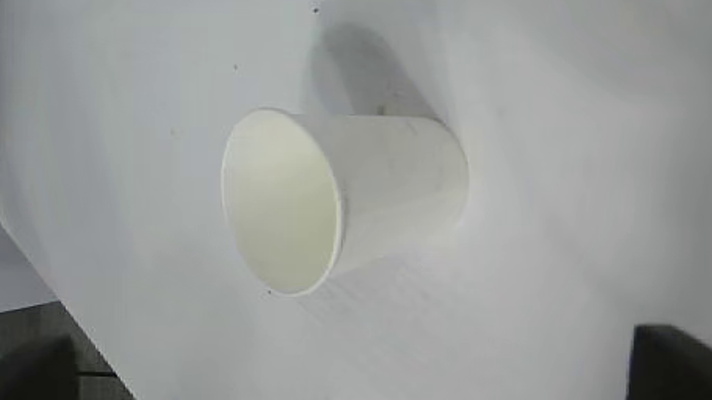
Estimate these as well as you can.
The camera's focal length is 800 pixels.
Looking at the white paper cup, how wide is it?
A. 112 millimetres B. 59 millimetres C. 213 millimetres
B
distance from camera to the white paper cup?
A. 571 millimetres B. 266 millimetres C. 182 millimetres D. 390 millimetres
B
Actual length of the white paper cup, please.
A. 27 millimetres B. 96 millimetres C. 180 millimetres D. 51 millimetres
B
